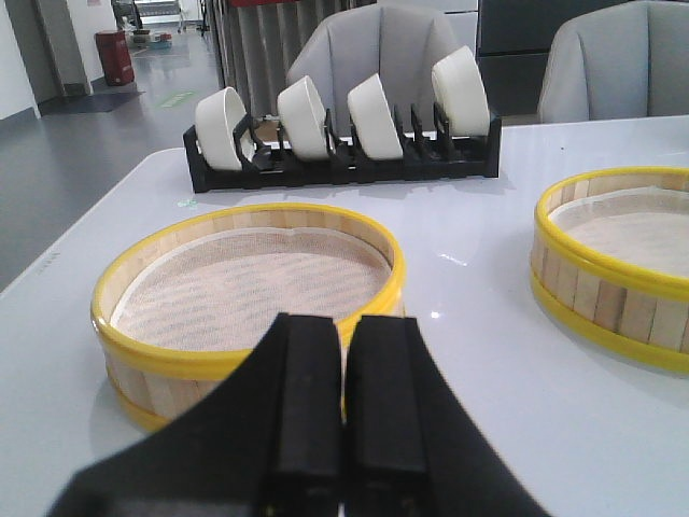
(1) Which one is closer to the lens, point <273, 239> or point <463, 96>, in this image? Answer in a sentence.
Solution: It looks like point <273, 239> is nearer.
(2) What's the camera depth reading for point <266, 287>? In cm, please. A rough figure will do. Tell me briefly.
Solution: Maybe 44 cm.
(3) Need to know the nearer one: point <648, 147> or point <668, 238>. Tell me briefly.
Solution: Point <668, 238>, I think.
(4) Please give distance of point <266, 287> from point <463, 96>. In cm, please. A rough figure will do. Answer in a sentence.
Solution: I get 37 cm.
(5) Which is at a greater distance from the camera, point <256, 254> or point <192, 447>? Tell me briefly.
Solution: Farther: point <256, 254>
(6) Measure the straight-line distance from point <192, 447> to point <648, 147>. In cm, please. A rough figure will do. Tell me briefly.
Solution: 83 cm
